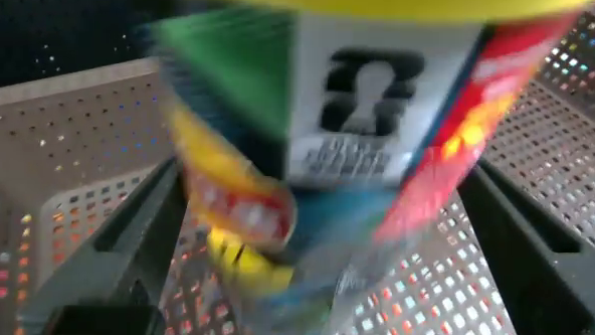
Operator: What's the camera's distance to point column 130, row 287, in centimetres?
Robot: around 7.2 centimetres
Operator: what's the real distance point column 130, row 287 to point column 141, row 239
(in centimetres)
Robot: around 1.1 centimetres
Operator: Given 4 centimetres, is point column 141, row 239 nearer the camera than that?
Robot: no
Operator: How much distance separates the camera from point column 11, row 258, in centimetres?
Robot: around 19.7 centimetres
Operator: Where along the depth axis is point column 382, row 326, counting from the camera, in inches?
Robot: around 7.5 inches
